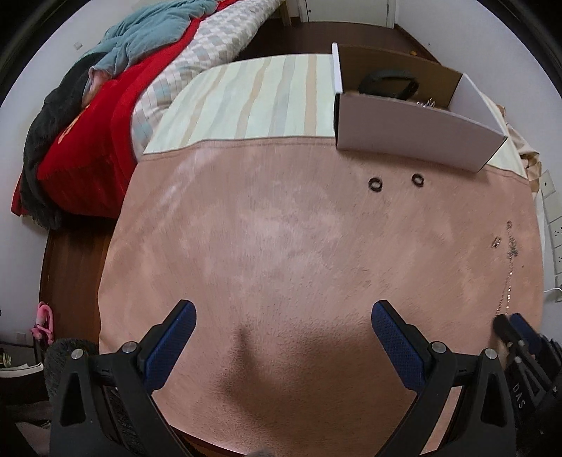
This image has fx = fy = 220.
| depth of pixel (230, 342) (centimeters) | 15 |
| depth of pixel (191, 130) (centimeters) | 24 |
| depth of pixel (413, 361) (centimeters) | 6 |
